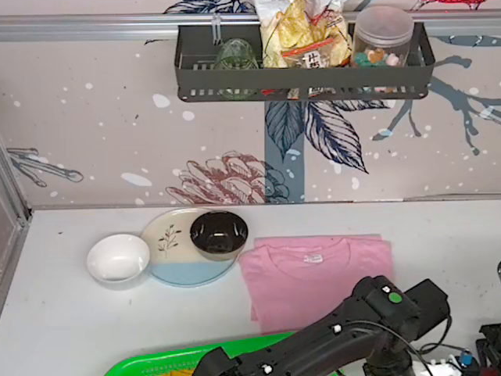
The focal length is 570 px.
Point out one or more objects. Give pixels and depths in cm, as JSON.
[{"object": "clear candy container", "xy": [384, 33], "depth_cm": 83.2}, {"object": "green jar on shelf", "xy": [237, 51], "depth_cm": 92.0}, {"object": "black bowl", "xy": [219, 234], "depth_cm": 114.6}]
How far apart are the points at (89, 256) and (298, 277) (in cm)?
40.1
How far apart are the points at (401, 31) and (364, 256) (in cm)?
44.4
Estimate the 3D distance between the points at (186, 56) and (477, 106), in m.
0.590
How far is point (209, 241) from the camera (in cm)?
113.2
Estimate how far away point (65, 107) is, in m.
1.097
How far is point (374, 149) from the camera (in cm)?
120.9
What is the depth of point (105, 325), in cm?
105.2
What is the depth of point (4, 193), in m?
1.209
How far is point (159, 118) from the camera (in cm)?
112.5
